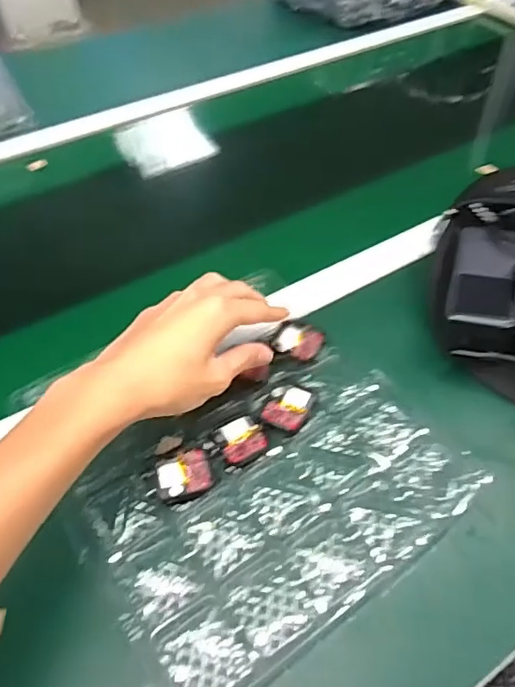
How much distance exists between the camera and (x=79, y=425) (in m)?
0.32

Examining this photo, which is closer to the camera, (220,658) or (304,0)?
(220,658)

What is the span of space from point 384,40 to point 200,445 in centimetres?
92.2

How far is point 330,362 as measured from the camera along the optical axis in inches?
18.54

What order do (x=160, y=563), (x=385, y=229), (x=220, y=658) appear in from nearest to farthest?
1. (x=220, y=658)
2. (x=160, y=563)
3. (x=385, y=229)

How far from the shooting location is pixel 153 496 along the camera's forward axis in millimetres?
400

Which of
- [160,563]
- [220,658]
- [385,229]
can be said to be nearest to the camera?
[220,658]

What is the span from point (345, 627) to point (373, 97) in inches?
52.20

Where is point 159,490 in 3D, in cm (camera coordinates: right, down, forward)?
(-7.2, 10.8, 40.0)

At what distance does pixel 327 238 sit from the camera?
64.3 cm

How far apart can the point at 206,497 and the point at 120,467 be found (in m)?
0.07

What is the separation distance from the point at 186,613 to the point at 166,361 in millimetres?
161

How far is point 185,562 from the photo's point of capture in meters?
0.37

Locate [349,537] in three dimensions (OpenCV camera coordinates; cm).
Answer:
(6.4, 13.4, 37.9)

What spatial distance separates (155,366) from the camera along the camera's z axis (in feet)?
1.18

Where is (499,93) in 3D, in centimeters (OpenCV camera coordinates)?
(55.7, -57.3, 124.2)

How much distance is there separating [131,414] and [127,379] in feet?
0.07

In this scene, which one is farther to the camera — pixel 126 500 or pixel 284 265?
pixel 284 265

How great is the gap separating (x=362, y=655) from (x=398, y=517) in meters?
0.09

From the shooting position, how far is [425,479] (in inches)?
15.89

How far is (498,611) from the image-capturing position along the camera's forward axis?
0.36 m

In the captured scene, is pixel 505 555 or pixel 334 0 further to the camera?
pixel 334 0

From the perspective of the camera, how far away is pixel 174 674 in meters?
0.33
